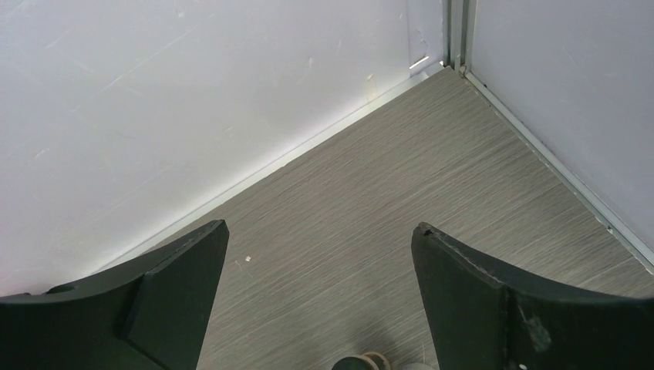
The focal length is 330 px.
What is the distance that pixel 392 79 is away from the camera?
1.647 feet

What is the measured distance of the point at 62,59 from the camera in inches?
11.90

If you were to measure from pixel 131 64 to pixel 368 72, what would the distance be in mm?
297

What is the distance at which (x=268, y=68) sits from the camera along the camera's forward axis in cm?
40.0

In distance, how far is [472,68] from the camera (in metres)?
0.492

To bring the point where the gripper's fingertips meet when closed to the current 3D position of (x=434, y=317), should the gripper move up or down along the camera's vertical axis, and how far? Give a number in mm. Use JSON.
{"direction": "down", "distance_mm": 28}

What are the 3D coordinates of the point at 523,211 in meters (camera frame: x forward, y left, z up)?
(0.382, -0.231, -0.026)

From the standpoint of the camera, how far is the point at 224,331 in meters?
0.447

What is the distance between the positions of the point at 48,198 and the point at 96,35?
0.241 metres

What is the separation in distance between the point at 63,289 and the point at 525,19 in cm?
43.8

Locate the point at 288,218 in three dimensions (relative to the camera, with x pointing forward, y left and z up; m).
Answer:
(0.479, 0.049, -0.042)

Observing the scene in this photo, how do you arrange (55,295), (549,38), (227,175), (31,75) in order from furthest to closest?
(227,175), (549,38), (31,75), (55,295)

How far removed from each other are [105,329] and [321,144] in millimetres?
453

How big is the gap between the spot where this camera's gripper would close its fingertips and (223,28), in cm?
28.1

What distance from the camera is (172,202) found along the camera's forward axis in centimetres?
52.4

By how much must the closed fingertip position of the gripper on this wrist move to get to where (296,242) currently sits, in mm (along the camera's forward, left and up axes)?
(312, 33, -55)

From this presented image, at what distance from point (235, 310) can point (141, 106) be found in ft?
0.930

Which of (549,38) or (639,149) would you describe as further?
(549,38)

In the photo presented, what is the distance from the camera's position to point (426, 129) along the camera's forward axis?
1.513 ft

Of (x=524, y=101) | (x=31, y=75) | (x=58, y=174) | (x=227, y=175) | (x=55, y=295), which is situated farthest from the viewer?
(x=227, y=175)

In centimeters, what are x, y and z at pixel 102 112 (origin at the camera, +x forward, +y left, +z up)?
(35.8, 23.9, 8.3)

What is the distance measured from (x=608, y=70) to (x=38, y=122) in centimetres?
54.8

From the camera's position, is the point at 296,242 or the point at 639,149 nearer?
the point at 639,149

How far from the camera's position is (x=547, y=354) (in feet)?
0.199

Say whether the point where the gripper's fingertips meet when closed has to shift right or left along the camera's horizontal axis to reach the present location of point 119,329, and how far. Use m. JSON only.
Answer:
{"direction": "left", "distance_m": 0.042}

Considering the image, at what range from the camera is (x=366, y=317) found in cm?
39.6

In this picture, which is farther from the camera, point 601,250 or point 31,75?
point 601,250
